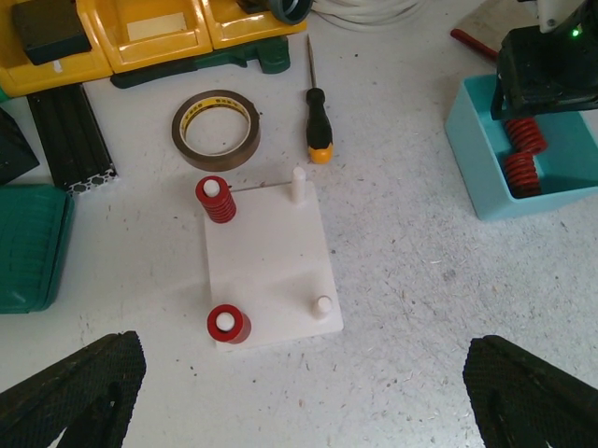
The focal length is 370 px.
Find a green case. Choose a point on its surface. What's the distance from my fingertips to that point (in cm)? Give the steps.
Where the fingertips would meet: at (307, 356), depth ≈ 9.5 cm
Green case: at (28, 243), depth ≈ 33.3 cm
Forward = object depth − fingertip depth = 33.3 − 9.5 = 23.8 cm
Right of the fingertips ≈ -25.7 cm
Down from the fingertips ≈ -2.0 cm
Total distance = √(forward² + right² + down²) = √(23.8² + (-25.7)² + (-2.0)²) = 35.1 cm
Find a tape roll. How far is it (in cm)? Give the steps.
Pixel: (217, 159)
Opposite edges: (172, 130), (259, 130)
Size in pixels = 259 − 172 = 87 px
Physical size ≈ 9.8 cm
Distance = focal length × physical size / size in pixels = 370 × 9.8 / 87 = 41.7 cm
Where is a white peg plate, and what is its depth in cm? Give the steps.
Pixel: (272, 253)
Opposite edges: (252, 188), (281, 341)
Size in pixels = √((281 − 252)² + (341 − 188)²) = 156 px
Physical size ≈ 16.0 cm
Distance = focal length × physical size / size in pixels = 370 × 16.0 / 156 = 37.9 cm
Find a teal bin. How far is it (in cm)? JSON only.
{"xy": [472, 163], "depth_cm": 37.9}
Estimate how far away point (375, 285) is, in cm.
37.0
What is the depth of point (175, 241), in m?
0.38
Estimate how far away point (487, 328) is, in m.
0.36
